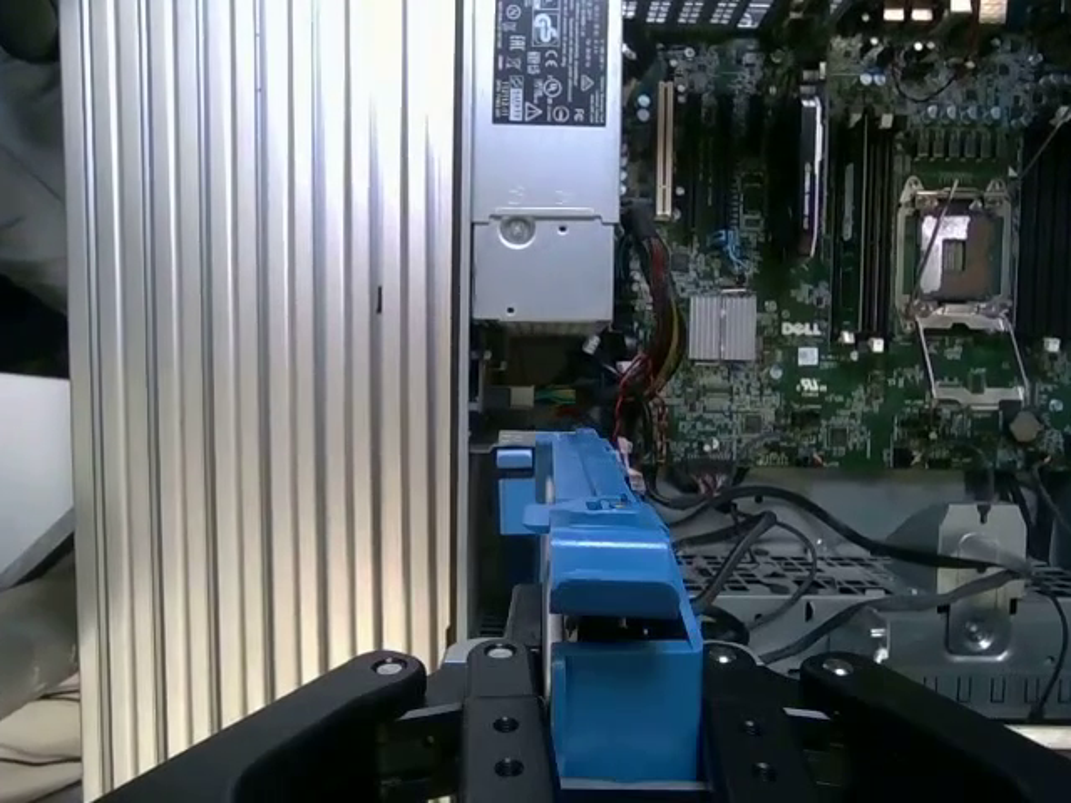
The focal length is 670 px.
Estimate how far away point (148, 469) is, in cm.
45.6
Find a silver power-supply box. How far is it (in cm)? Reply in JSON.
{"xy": [548, 54], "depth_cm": 29.2}
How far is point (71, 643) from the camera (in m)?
0.491
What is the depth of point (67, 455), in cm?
57.7
